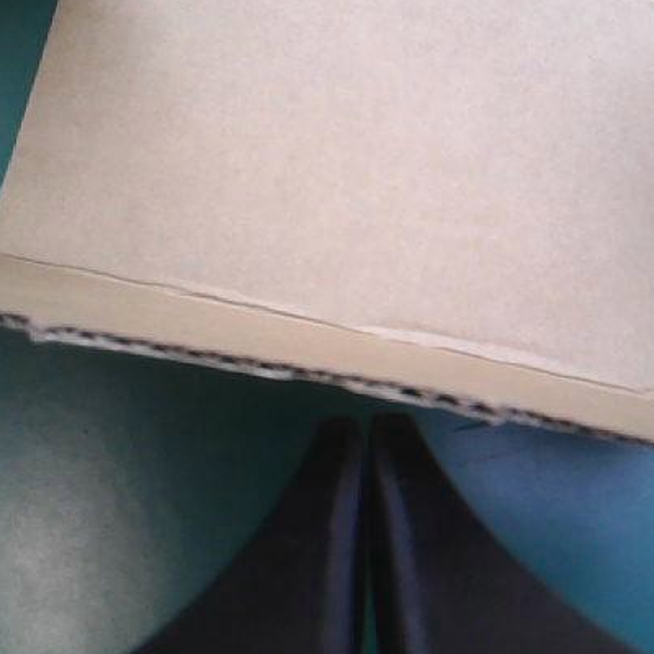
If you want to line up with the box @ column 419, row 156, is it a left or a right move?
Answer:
Right
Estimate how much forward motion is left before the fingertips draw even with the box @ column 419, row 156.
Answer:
3.8 in
